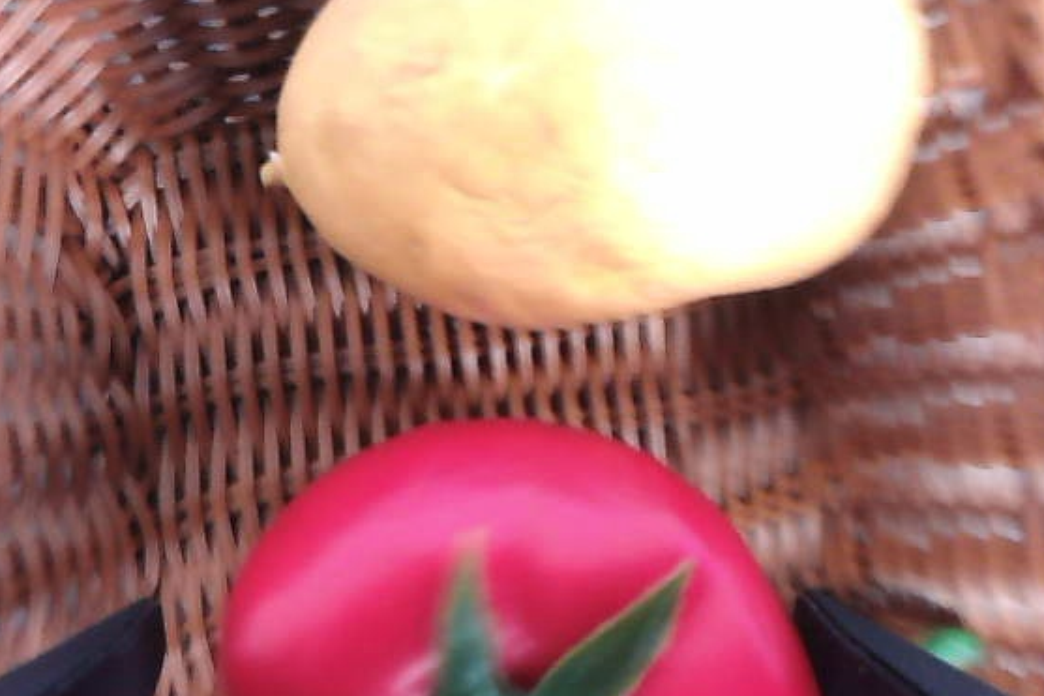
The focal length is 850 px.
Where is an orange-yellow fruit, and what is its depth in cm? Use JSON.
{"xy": [610, 121], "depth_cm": 10.5}
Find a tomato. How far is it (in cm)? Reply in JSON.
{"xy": [516, 659], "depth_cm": 9.8}
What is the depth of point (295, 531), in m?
0.11
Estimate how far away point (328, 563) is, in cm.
10.2
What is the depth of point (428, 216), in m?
0.11
